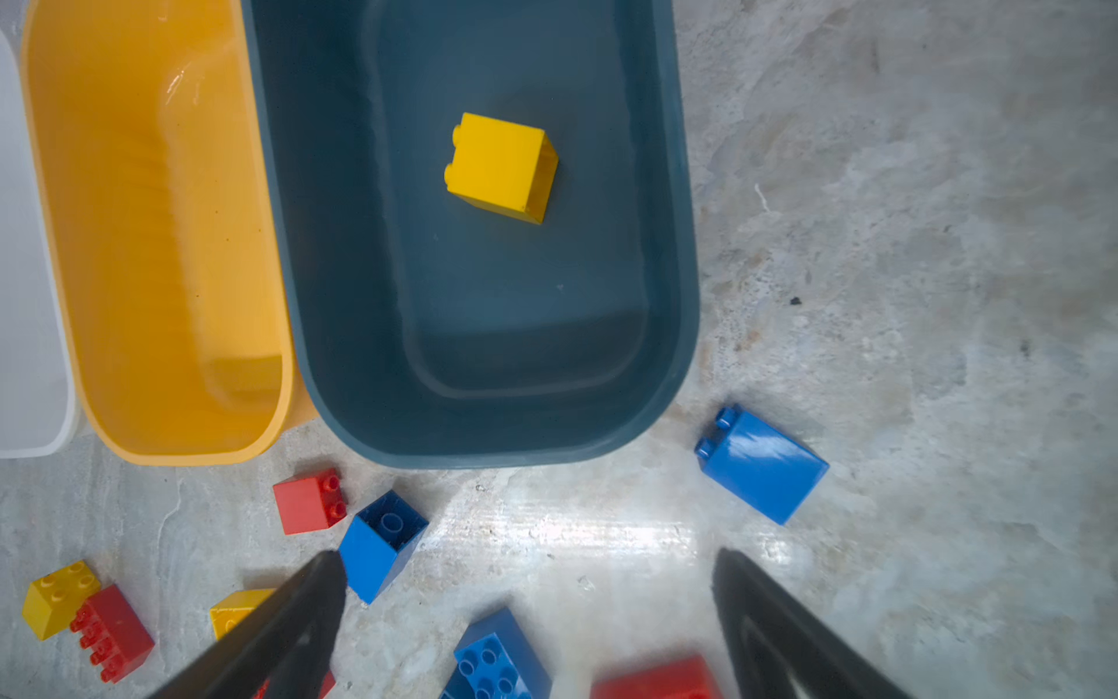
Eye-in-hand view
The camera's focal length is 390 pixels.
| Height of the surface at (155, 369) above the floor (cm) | 3.3 |
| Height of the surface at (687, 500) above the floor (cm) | 0.0 |
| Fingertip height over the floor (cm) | 11.4 |
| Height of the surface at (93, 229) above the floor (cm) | 4.9 |
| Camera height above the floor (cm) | 19.8 |
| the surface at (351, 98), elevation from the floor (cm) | 1.7 |
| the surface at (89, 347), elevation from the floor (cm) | 6.0 |
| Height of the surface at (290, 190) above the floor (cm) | 6.1 |
